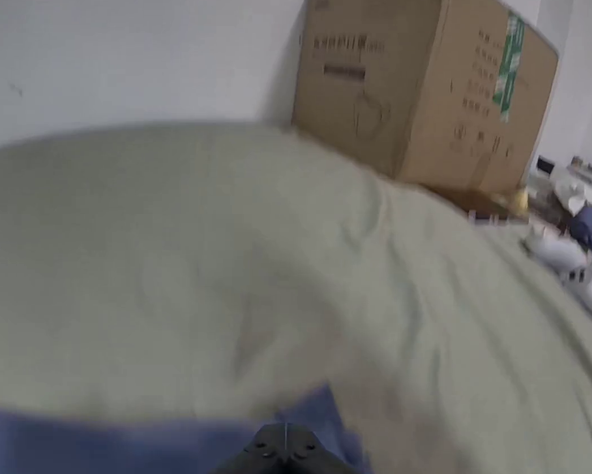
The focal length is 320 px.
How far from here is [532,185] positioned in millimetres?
891

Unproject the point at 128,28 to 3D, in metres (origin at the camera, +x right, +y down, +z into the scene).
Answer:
(-0.486, -0.648, 0.760)

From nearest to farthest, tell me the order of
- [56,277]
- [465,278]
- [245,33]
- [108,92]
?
1. [56,277]
2. [465,278]
3. [108,92]
4. [245,33]

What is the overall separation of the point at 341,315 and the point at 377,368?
60 mm

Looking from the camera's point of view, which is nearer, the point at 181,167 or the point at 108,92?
the point at 181,167

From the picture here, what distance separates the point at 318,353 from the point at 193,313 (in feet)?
0.344

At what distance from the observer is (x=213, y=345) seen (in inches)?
8.76

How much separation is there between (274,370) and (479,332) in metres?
0.212

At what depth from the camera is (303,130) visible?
104.3cm

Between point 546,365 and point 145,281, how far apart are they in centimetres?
40.7

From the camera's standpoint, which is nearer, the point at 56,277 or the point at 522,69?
the point at 56,277

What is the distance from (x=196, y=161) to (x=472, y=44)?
621 millimetres

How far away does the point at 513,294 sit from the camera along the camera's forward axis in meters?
0.356

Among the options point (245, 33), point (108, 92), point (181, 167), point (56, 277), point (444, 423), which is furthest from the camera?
point (245, 33)

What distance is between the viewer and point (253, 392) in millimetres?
193

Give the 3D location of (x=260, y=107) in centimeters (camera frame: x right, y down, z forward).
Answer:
(-12.0, -45.8, 107.7)

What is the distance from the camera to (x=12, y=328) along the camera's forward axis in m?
0.190

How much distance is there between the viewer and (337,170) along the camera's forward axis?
65.5cm

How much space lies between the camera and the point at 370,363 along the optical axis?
230 millimetres

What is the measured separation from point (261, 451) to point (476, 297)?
1.113 feet

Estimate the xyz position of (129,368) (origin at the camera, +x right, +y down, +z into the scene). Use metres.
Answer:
(-0.115, 0.087, 0.189)

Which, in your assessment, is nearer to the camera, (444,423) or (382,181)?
(444,423)

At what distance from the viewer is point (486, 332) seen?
11.08 inches
